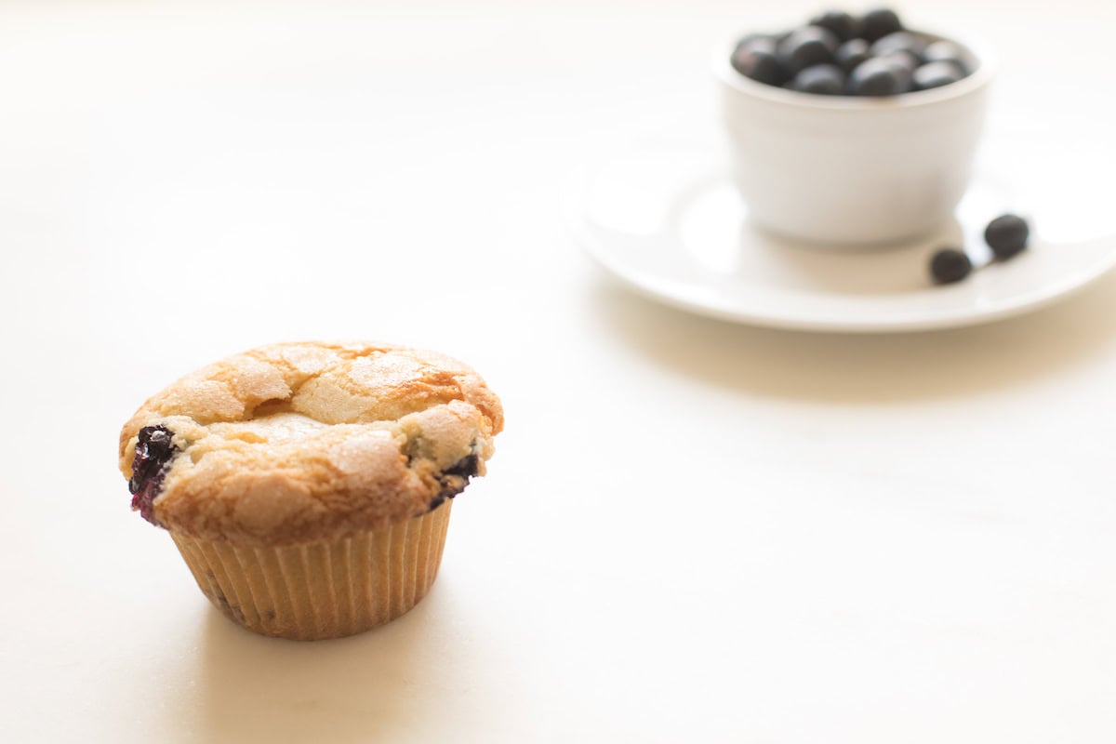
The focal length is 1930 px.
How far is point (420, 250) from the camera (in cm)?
64.4
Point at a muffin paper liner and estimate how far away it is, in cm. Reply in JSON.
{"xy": [320, 577], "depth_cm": 44.8}
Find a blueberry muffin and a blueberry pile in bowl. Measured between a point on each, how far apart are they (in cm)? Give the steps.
Blueberry muffin: at (311, 480), depth ≈ 43.5 cm
Blueberry pile in bowl: at (852, 57), depth ≈ 59.4 cm
Difference across the image ≈ 19.0 cm
Depth difference = 59.4 - 43.5 = 15.9 cm
Total distance = √(difference across the image² + depth difference²) = √(19.0² + 15.9²) = 24.8 cm
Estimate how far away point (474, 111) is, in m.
0.77
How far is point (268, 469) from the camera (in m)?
0.44
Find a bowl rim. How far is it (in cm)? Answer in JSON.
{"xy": [860, 101], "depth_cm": 58.2}
